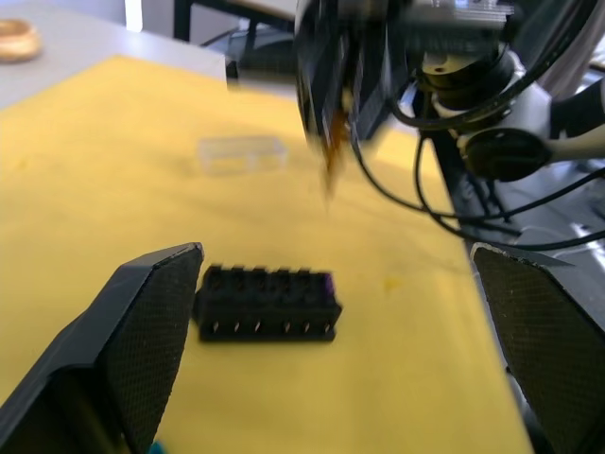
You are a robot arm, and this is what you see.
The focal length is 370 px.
Input: The fuse box seen at [267, 303] from the purple fuse seen at [328, 283], distance, in inches? Leave out the unit.
Output: 1.8
Input: Tell me how far it is between the surface at [485, 259] and the surface at [267, 340]. Give it in inches. Leave out the unit.
Output: 6.9
Input: Depth to the fuse box seen at [267, 303], please. Give it in inches. Leave out the unit.
Output: 9.0
Input: Which is farther from the spot the photo was taken from, the surface at [485, 259] or the purple fuse seen at [328, 283]?
Output: purple fuse seen at [328, 283]
Input: Work out how far the surface at [150, 401] is from the surface at [443, 45]. Give it in inches. Leave out the unit.
Output: 6.6
Input: What's the depth of the surface at [261, 308] in this frame, in inches? Leave out the unit.
Output: 8.9
